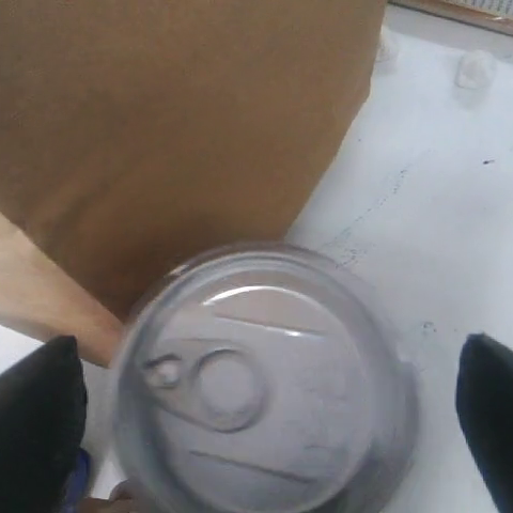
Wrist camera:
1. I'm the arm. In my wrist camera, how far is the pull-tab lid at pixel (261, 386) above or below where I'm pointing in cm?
0.5 cm down
